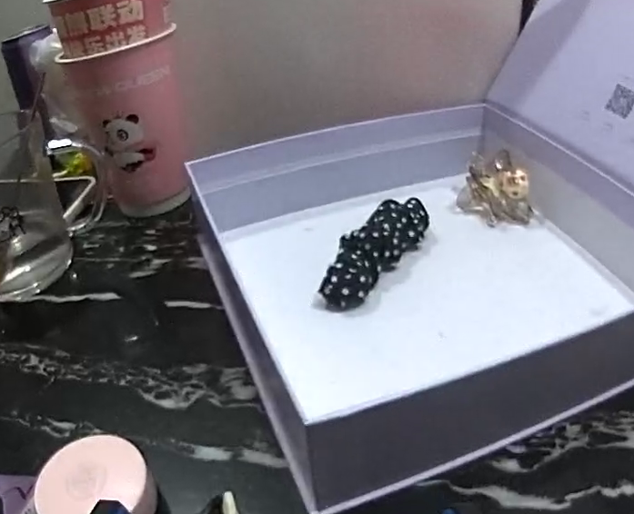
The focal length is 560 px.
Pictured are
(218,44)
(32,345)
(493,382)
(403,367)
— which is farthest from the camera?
(218,44)

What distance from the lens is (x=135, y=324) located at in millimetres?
307

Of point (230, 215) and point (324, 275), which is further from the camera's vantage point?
point (230, 215)

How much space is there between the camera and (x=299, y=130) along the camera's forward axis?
0.419 meters

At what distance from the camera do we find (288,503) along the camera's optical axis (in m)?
0.206

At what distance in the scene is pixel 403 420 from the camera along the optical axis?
0.184 metres

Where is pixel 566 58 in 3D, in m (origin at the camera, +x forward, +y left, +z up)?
(0.332, -0.164, 0.138)

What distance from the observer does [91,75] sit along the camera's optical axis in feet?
1.096

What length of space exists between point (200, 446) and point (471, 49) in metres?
0.319

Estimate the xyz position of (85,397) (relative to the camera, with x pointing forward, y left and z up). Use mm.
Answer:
(262, 119, -69)

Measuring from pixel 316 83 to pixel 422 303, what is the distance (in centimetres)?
19.1

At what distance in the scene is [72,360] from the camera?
28.6 centimetres

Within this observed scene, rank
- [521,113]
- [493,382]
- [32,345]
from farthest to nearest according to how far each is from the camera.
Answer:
[521,113] → [32,345] → [493,382]

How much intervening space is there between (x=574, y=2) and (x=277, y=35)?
209 mm

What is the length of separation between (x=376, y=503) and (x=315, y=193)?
0.748ft

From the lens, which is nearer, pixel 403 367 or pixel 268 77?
pixel 403 367

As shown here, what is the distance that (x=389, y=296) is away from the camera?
301 millimetres

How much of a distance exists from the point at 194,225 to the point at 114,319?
103 millimetres

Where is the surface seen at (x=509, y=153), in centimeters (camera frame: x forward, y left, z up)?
(37.5, -13.5, 7.6)

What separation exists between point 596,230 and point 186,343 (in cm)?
24.8

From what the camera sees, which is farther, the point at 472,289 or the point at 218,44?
the point at 218,44

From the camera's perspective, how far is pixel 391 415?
17.9cm

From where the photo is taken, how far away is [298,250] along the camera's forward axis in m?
0.345
